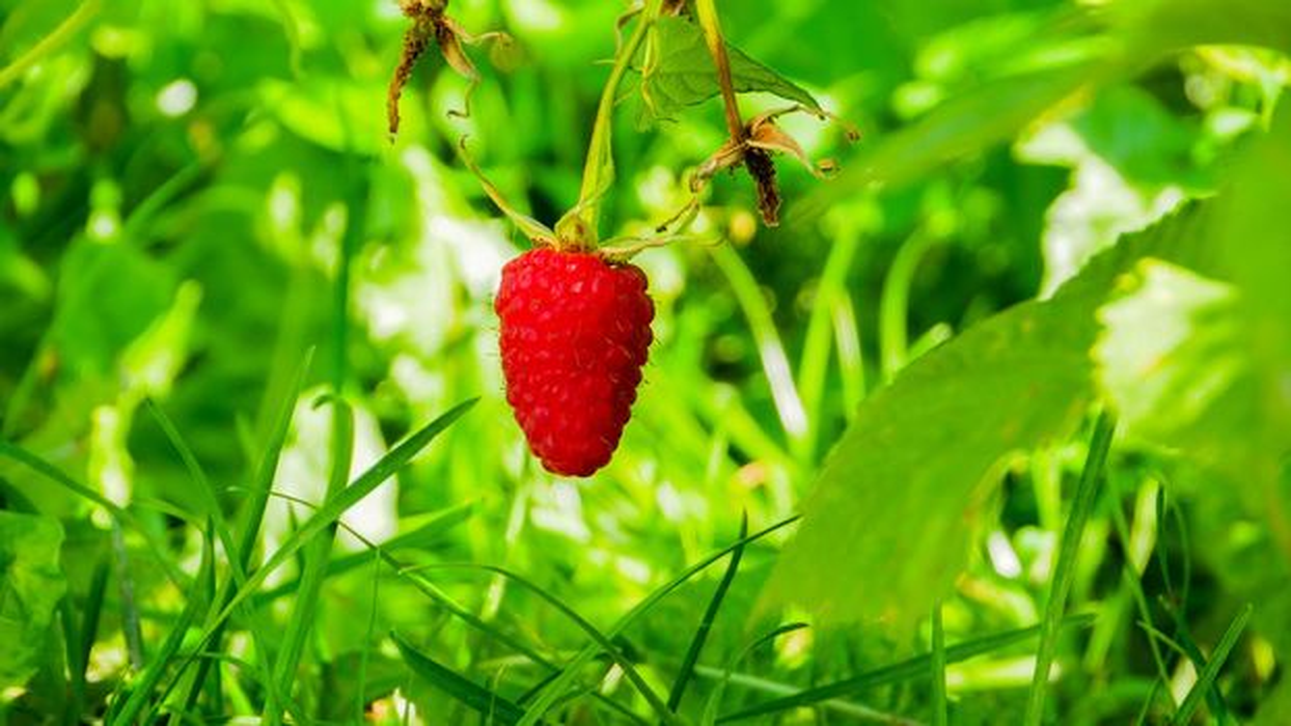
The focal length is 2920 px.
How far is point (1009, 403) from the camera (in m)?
0.265
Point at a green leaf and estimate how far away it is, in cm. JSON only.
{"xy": [951, 447], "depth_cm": 26.3}
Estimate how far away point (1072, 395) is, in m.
0.265
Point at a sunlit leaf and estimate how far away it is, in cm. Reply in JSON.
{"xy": [698, 73], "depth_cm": 30.6}
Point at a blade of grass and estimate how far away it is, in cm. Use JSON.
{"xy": [248, 529], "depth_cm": 33.8}
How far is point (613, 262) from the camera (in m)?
0.314
